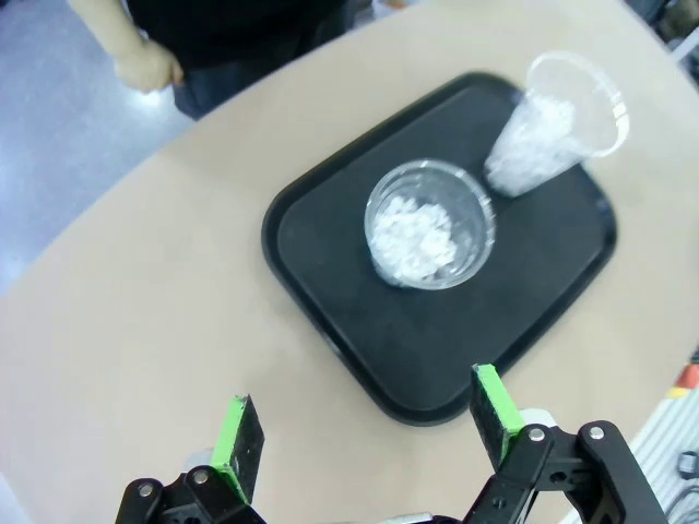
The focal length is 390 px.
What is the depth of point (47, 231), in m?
1.23
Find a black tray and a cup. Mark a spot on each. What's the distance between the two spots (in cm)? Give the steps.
Black tray: at (409, 343), depth ≈ 36.5 cm
Cup: at (428, 217), depth ≈ 31.1 cm
Offset across the image ≈ 11.0 cm
Depth offset = 36.5 − 31.1 = 5.4 cm
Straight-line distance = √(offset across the image² + depth offset²) = √(11.0² + 5.4²) = 12.3 cm
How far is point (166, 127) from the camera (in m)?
1.32
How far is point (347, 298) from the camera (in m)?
0.37
